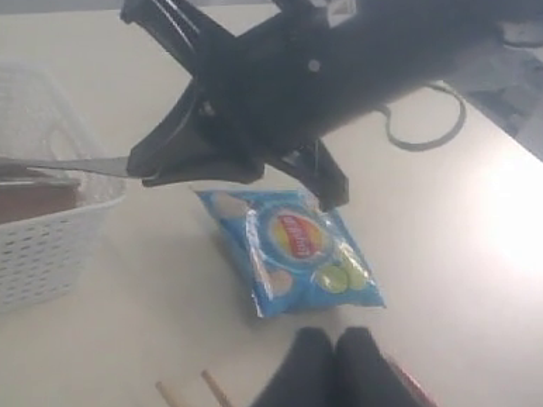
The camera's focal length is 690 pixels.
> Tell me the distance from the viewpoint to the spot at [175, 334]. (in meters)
roughly 0.490 m
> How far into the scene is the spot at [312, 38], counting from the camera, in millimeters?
roughly 319 mm
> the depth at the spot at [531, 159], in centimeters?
roughly 89.1 cm
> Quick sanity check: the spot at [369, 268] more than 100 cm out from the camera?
no
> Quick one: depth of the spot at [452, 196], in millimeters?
roughly 752 mm
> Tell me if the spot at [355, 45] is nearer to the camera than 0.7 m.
yes
